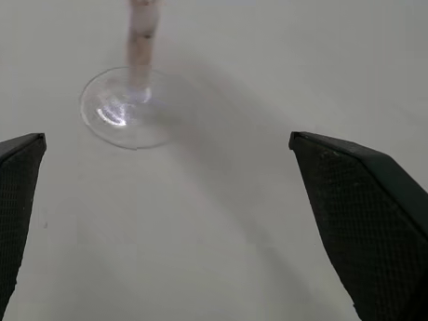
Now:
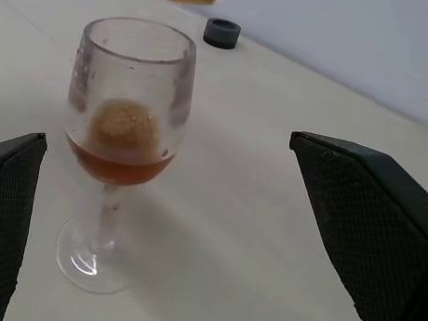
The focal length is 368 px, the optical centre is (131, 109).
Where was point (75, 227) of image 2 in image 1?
[105, 77]
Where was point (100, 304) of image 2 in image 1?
[128, 158]
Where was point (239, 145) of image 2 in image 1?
[323, 5]
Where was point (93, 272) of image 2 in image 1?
[122, 122]
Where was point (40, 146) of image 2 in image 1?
on the gripper
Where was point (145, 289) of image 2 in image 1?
[186, 148]
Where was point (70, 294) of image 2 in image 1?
[92, 145]
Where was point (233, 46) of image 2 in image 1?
out of view
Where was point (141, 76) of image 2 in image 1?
out of view
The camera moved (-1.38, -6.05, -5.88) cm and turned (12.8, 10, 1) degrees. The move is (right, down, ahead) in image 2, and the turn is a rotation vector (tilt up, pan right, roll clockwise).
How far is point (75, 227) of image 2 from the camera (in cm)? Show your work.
In image 1: (105, 77)
Lens distortion: small
With the camera's turn undone = (105, 77) rotated by (-12.8, -10, -1) degrees = (39, 161)
Parallax in y = 161 − 227 = -66 px
Pixels from centre = 161 − 109 = 52 px
Depth = (focal length × move down − pixels from centre × move ahead) ÷ parallax = (368 × (-6.05) − 52 × (-5.88)) ÷ (-66) = (-2226.4 − (-305.76)) ÷ (-66) = -1920.64 ÷ (-66) = 29.1 cm
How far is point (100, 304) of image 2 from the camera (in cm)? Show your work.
In image 1: (128, 158)
Lens distortion: small
With the camera's turn undone = (128, 158) rotated by (-12.8, -10, -1) degrees = (62, 248)
Parallax in y = 248 − 304 = -56 px
Pixels from centre = 248 − 109 = 139 px
Depth = (focal length × move down − pixels from centre × move ahead) ÷ parallax = (368 × (-6.05) − 139 × (-5.88)) ÷ (-56) = (-2226.4 − (-817.32)) ÷ (-56) = -1409.08 ÷ (-56) = 25.2 cm
